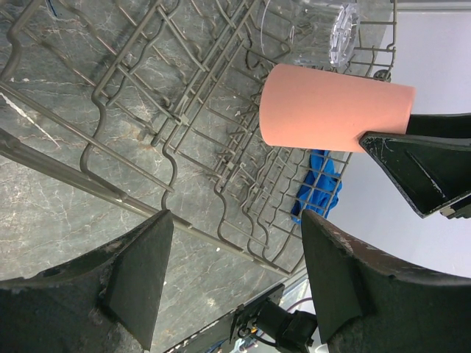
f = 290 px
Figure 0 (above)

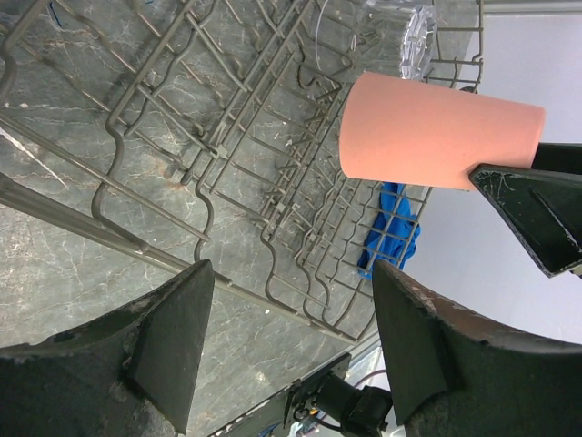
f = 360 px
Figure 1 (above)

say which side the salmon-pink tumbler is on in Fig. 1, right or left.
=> right
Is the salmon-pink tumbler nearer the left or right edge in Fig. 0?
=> right
